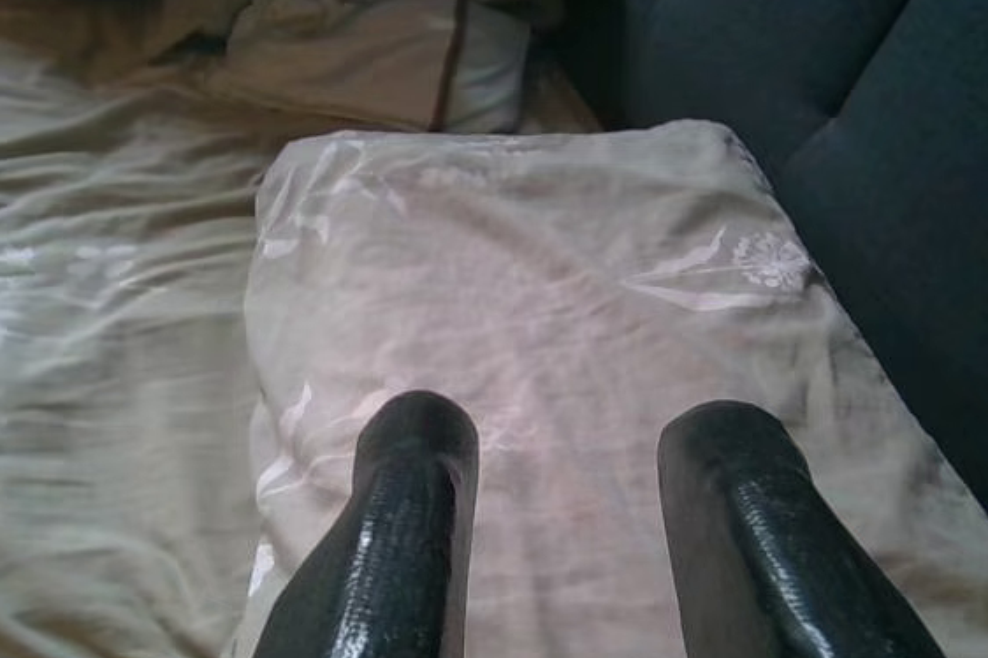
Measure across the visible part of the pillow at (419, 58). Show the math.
True size ≈ 28.5 cm
Endpoints: (233, 34), (521, 72)
Size in pixels = √((521 - 233)² + (72 - 34)²) = 290 px
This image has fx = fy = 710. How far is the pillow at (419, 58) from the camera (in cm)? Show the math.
Distance from the camera = focal length · true size / size in pixels = 710 · 28.5 / 290 = 69.8 cm
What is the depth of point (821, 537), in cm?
6.8
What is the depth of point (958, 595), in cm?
33.6
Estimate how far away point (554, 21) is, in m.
0.815
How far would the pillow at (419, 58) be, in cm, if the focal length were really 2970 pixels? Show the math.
Distance from the camera = focal length · true size / size in pixels = 2970 · 28.5 / 290 = 291.9 cm
